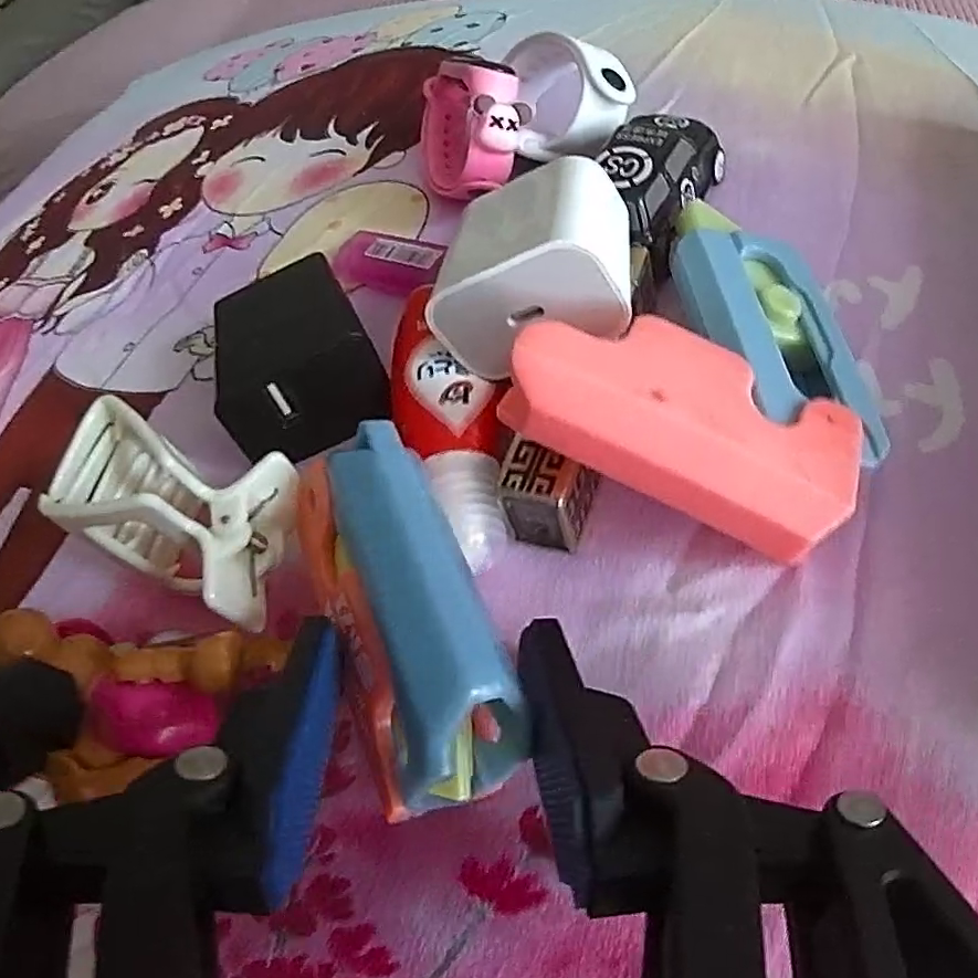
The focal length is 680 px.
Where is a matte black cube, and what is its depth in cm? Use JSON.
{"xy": [295, 360], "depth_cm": 16.1}
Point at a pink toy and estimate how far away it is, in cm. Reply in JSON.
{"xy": [473, 115], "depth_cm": 19.2}
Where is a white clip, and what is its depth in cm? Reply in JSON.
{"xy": [142, 500], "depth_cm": 12.2}
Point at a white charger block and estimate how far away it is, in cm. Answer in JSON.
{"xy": [540, 250], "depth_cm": 12.9}
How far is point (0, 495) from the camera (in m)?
0.22
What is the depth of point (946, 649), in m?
0.10
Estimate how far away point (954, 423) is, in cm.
12.0
